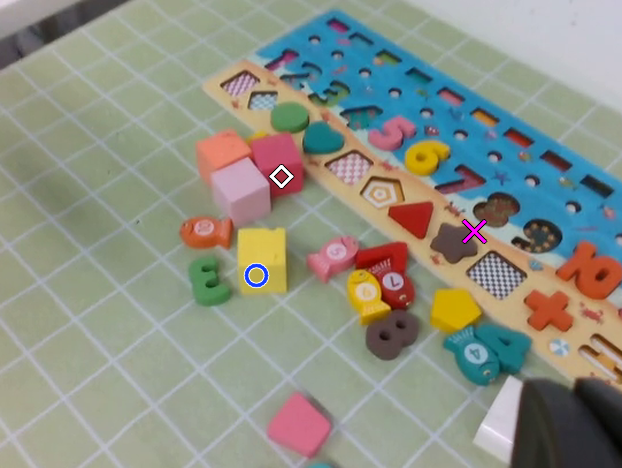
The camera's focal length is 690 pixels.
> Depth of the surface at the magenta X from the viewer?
55.3 centimetres
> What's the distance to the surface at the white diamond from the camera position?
55.9 centimetres
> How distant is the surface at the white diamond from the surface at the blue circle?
9.9 centimetres
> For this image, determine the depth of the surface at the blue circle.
49.7 centimetres
